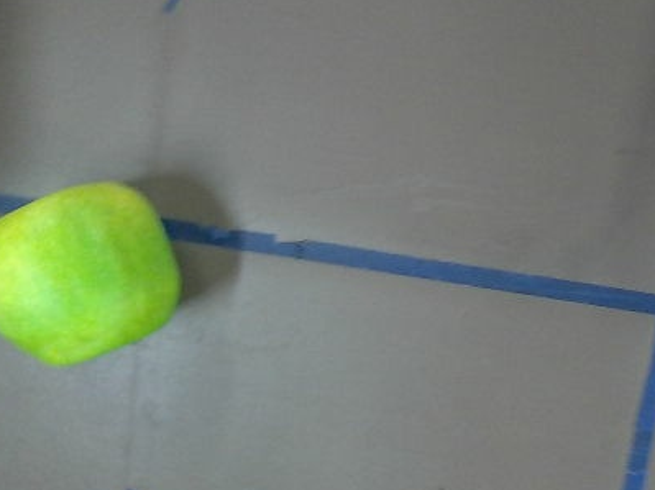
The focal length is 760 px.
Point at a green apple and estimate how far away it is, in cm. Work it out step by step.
Position in the image: (73, 274)
Opposite edges: (42, 199), (104, 351)
Apparent size = √((104 - 42)² + (351 - 199)²) = 164 px
Real size ≈ 6.6 cm
Distance from the camera = focal length × real size / apparent size = 760 × 6.6 / 164 = 30.6 cm
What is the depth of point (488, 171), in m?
0.351
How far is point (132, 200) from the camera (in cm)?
32.4
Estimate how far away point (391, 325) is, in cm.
36.4
